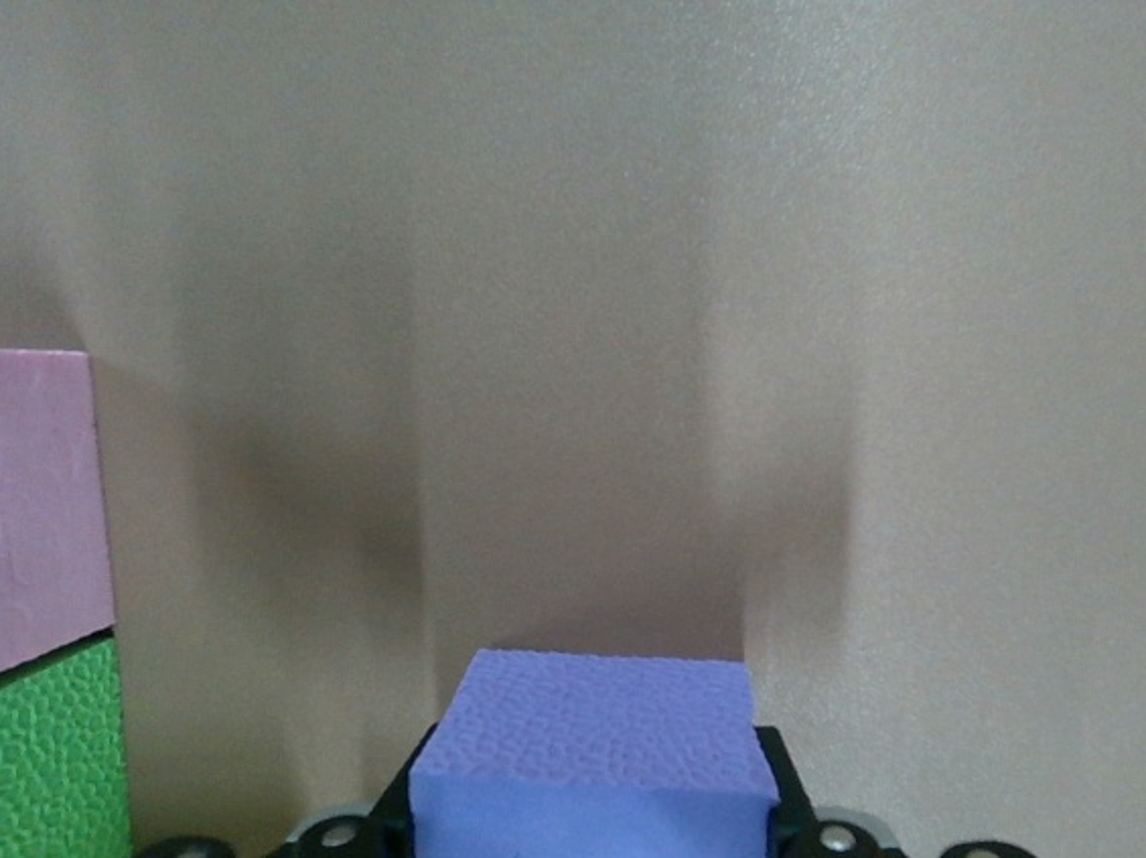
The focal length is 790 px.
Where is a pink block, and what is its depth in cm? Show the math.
Position in the image: (53, 568)
Edge pixels: (55, 351), (55, 648)
Size in pixels = 648 - 351 = 297 px
Actual size: about 6.2 cm
Depth = focal length * actual size / size in pixels = 790 * 6.2 / 297 = 16.5 cm
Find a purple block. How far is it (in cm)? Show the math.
Position in the image: (595, 792)
Edge pixels: (412, 811), (767, 811)
Size in pixels = 767 - 412 = 355 px
Actual size: about 5.5 cm
Depth = focal length * actual size / size in pixels = 790 * 5.5 / 355 = 12.2 cm
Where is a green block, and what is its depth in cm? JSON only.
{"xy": [63, 790], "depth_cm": 16.5}
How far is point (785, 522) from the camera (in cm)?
17.2
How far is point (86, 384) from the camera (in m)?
0.171
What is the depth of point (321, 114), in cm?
16.3
